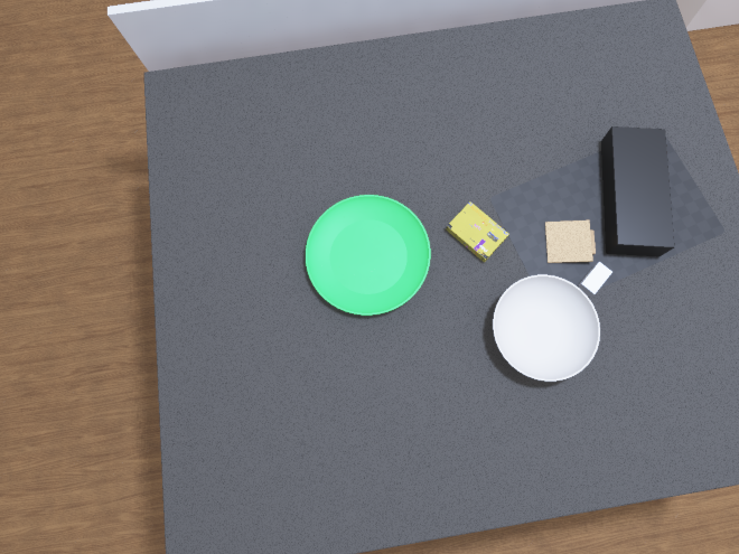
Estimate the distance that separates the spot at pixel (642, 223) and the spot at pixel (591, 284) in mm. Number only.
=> 153
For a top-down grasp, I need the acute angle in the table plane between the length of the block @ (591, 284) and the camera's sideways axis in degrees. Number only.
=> 48
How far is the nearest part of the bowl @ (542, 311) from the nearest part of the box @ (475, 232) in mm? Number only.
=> 78
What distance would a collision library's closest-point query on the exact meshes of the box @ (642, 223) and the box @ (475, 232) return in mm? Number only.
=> 198
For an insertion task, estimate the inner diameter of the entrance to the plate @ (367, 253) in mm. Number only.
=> 240
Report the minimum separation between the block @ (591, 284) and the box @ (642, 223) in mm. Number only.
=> 36
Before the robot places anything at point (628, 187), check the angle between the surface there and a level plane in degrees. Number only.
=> 0
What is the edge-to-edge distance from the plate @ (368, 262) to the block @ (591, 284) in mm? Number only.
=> 295
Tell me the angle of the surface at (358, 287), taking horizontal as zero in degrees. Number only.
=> 1
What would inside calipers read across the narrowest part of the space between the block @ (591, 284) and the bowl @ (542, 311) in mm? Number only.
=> 25
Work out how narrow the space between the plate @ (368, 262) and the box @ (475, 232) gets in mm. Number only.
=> 43
